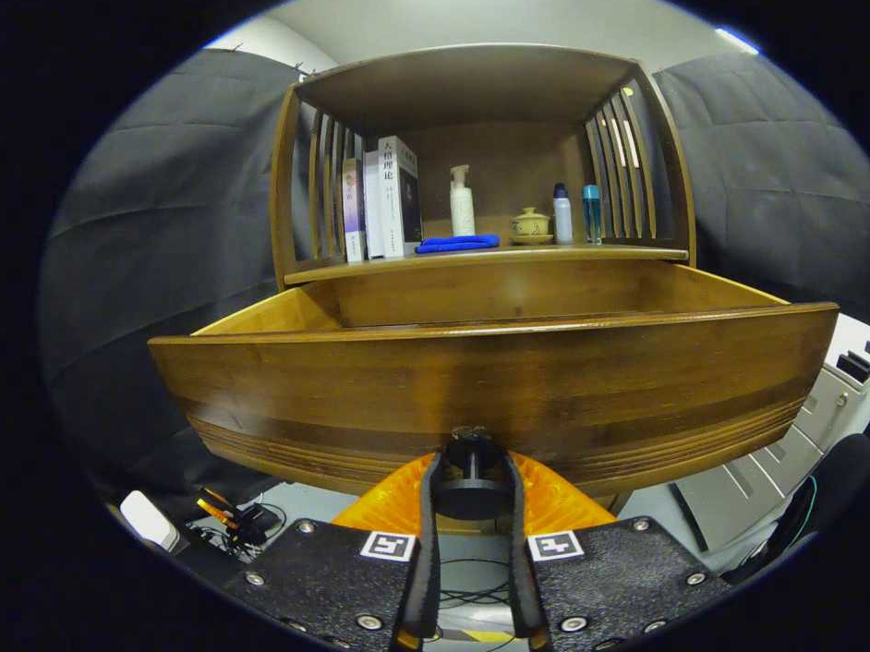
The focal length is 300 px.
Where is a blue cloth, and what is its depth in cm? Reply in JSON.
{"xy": [457, 243], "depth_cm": 51.2}
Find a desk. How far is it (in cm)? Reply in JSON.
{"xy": [593, 254], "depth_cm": 31.4}
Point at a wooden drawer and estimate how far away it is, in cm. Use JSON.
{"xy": [492, 376], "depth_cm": 13.4}
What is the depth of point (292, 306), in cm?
32.9
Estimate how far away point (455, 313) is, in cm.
45.5
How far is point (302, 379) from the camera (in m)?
0.143
